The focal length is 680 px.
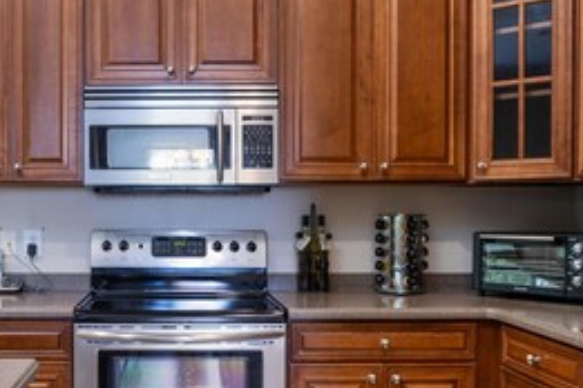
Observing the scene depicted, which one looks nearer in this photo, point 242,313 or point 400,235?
point 242,313

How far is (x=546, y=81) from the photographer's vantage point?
9.25 ft

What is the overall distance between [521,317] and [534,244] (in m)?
0.46

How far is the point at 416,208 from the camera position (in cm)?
329

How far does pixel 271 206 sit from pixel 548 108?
1195mm

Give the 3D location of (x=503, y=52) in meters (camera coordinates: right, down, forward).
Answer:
(0.83, -0.57, 2.93)

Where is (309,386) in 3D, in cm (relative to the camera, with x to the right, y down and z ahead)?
(6, 74, 260)

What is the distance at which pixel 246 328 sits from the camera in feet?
8.33

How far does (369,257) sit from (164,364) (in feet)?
3.78

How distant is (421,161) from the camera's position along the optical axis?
9.78ft

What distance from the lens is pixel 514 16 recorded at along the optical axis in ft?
9.53

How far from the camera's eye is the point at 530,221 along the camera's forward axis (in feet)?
10.9

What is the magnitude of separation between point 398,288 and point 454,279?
1.22 ft

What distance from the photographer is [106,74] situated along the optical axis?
279 centimetres

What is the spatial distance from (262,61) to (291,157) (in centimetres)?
42

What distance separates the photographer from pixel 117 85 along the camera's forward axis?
2.78m

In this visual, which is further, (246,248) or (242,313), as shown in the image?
(246,248)

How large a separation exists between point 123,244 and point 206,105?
72 cm

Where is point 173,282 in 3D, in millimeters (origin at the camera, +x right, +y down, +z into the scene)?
(-531, 393, 2966)

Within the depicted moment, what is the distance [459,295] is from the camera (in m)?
3.09
